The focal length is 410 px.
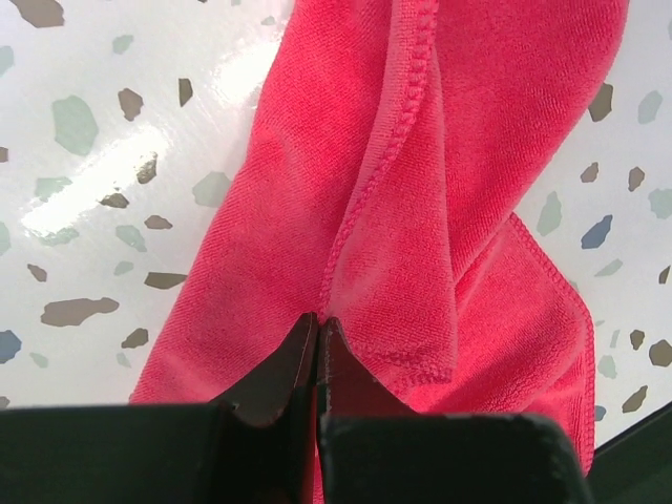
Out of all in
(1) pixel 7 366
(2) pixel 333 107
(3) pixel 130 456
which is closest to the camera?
(3) pixel 130 456

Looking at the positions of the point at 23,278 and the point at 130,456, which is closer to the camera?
the point at 130,456

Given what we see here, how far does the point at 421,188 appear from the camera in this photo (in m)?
0.15

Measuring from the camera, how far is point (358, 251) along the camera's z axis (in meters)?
0.16

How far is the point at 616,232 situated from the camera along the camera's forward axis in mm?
198

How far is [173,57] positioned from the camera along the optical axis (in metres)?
0.15

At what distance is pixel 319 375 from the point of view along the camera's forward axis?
0.09m

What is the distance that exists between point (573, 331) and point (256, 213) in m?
0.16

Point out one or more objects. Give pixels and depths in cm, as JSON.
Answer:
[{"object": "pink towel", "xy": [400, 209], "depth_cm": 15.2}]

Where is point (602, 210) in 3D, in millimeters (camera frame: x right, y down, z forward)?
(124, -21, 193)

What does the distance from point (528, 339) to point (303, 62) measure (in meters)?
0.16

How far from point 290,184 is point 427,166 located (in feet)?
0.17

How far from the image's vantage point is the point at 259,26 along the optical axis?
15.0cm

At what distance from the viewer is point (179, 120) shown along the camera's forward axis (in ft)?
0.51

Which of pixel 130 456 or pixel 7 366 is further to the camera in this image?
pixel 7 366

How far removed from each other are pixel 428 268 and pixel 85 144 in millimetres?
138

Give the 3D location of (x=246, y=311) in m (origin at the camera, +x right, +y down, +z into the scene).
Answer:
(-0.040, 0.023, 0.171)

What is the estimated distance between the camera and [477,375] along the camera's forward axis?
0.660ft
